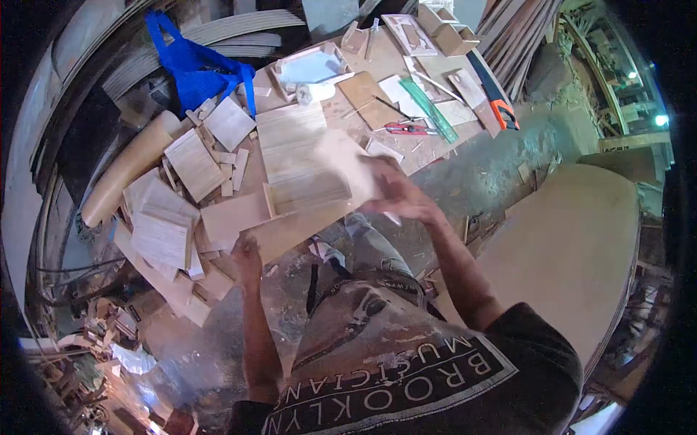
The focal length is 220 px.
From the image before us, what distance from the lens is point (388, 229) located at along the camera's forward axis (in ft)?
4.536

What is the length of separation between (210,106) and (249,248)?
0.439m

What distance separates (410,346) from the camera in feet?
0.685

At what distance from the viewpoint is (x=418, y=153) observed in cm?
63.1

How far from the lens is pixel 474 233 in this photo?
154.7 centimetres

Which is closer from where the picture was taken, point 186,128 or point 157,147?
point 157,147

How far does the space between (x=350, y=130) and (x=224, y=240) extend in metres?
0.465

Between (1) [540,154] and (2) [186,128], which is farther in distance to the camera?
(1) [540,154]

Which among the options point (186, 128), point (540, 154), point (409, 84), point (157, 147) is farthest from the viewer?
point (540, 154)

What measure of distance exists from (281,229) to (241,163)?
0.213 metres

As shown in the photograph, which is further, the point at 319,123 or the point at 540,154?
the point at 540,154

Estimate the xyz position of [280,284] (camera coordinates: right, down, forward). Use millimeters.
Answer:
(-387, 420, 1363)

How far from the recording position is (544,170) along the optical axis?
66.77 inches

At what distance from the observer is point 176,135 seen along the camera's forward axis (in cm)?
50.3

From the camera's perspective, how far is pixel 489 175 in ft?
5.132

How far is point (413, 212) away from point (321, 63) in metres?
0.523

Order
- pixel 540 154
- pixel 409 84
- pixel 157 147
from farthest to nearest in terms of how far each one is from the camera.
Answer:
pixel 540 154 > pixel 409 84 > pixel 157 147

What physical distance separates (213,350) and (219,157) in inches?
62.79

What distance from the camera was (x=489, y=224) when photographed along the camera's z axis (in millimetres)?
1582

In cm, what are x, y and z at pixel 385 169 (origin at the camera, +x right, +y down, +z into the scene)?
(8.5, -9.6, 41.1)

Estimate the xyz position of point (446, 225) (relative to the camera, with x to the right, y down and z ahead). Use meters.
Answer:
(0.194, 0.011, 0.376)

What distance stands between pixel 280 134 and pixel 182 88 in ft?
1.204

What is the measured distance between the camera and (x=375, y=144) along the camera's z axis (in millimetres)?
587
